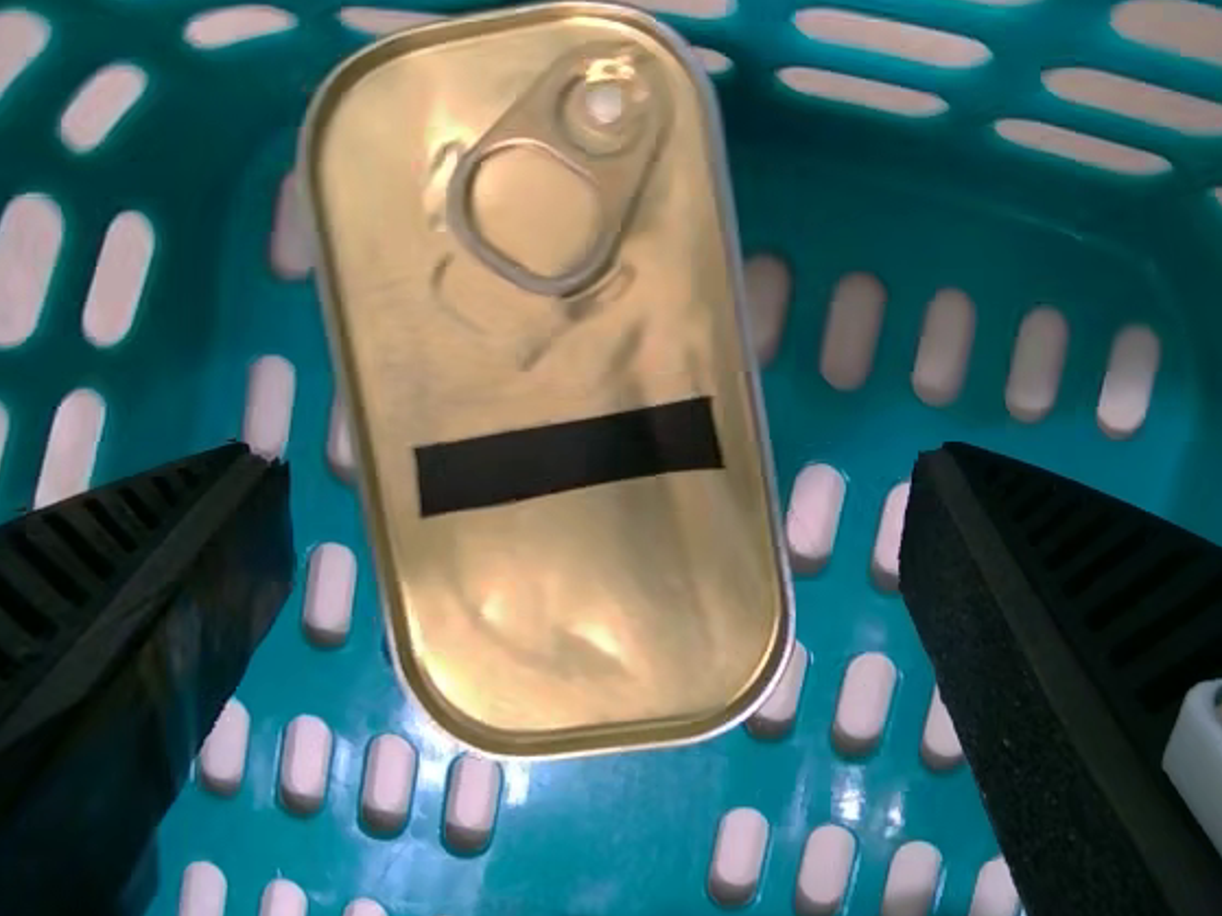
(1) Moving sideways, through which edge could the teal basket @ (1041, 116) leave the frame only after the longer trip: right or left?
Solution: Left
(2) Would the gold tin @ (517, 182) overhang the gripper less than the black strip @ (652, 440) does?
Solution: No
